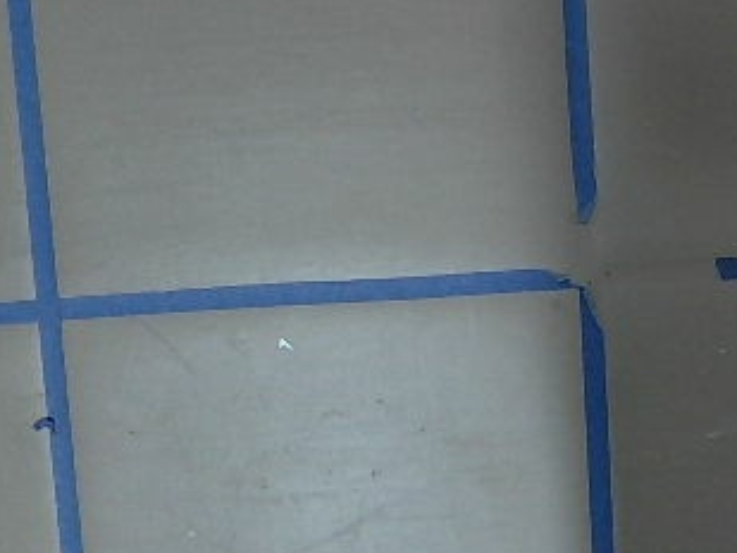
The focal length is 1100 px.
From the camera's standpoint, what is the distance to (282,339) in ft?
1.655

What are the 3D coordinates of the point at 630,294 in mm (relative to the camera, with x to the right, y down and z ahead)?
(115, 8, 478)

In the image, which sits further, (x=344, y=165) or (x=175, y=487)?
(x=175, y=487)

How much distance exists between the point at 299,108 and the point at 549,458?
19.1 centimetres

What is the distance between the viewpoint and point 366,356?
50.0cm

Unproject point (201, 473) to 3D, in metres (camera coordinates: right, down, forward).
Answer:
(-0.073, 0.088, 0.520)

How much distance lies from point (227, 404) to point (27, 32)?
0.185m

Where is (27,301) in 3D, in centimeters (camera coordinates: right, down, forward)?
(-14.9, 1.0, 51.9)

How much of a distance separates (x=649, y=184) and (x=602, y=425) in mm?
110

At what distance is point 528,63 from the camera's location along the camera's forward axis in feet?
1.538

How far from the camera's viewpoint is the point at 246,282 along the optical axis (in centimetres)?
50.3

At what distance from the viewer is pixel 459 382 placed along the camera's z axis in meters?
0.496

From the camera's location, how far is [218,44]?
1.601 ft

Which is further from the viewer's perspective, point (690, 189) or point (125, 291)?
point (125, 291)

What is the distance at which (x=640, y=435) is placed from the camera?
0.487m

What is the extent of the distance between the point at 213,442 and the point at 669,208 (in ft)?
0.750

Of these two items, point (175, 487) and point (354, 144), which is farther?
point (175, 487)

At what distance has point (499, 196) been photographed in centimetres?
48.0

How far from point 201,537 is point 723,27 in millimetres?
326

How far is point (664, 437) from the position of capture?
48.5 centimetres

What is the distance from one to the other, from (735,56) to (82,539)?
14.33 inches
